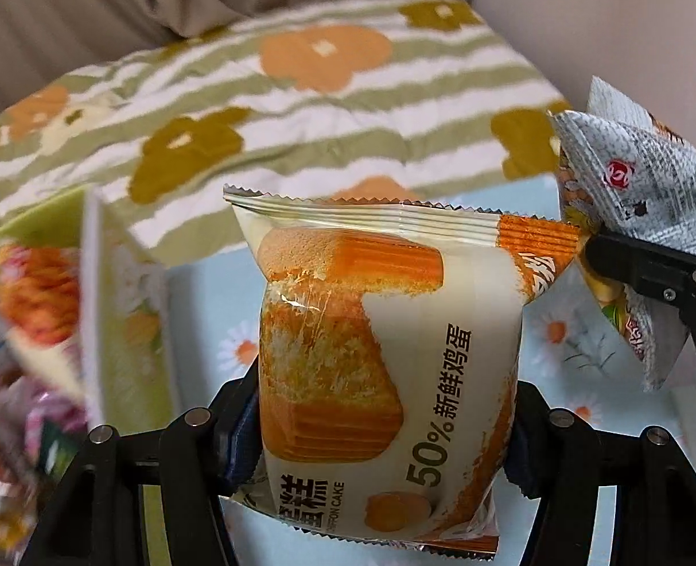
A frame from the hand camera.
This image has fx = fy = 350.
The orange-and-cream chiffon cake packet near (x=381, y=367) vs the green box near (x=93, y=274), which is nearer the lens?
the orange-and-cream chiffon cake packet
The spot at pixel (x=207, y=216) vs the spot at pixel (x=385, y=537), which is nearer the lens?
the spot at pixel (x=385, y=537)
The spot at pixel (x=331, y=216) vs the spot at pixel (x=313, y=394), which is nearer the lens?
the spot at pixel (x=313, y=394)
